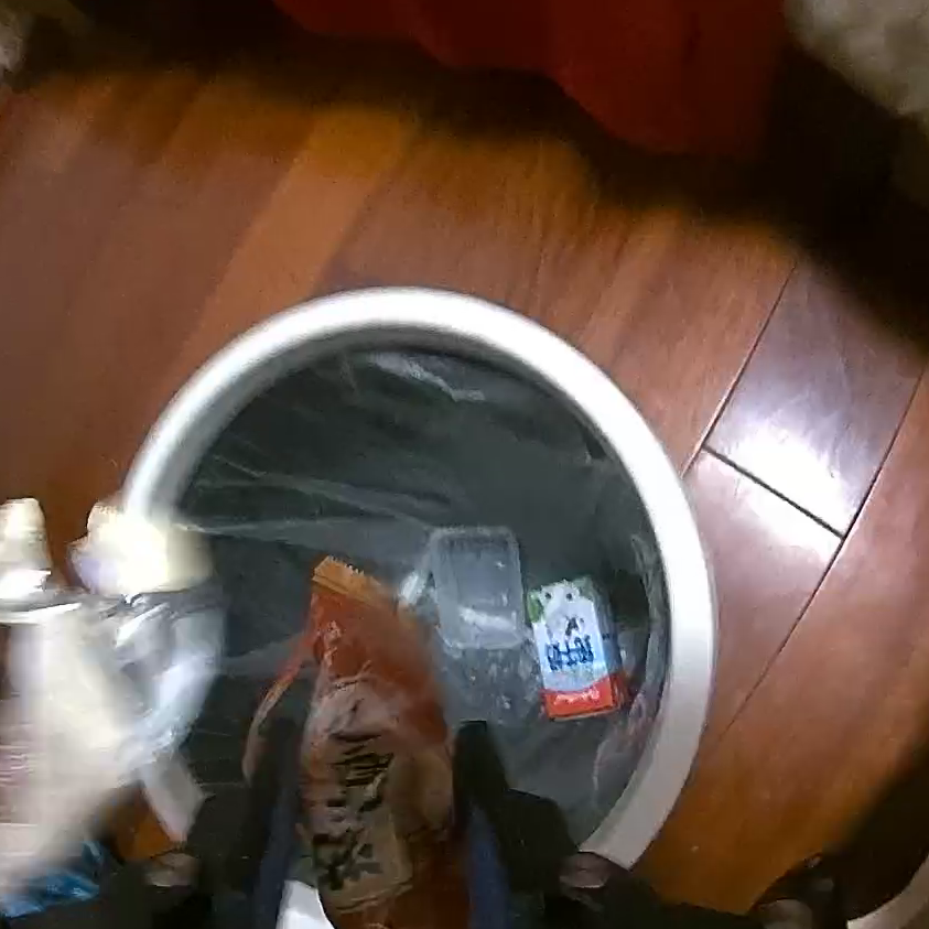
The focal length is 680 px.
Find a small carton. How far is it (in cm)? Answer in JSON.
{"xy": [570, 646], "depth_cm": 42.9}
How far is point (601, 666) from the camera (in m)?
0.41
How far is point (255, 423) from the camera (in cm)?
29.7
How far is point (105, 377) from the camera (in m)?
0.73
